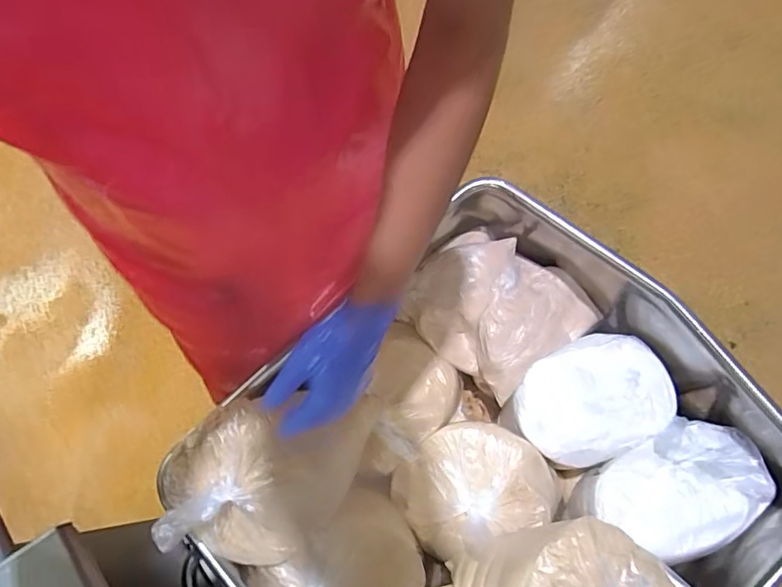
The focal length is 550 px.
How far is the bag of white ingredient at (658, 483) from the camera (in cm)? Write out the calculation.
Opposite edges: (566, 515), (776, 485)
True size ≈ 32.2 cm
Size in the image = √((776 - 566)² + (515 - 485)²) = 212 px
Distance = focal length · true size / size in the image = 550 · 32.2 / 212 = 83.5 cm
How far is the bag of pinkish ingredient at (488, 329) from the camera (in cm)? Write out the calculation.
Opposite edges: (436, 250), (546, 356)
True size ≈ 24.5 cm
Size in the image = √((546 - 436)² + (356 - 250)²) = 153 px
Distance = focal length · true size / size in the image = 550 · 24.5 / 153 = 88.1 cm
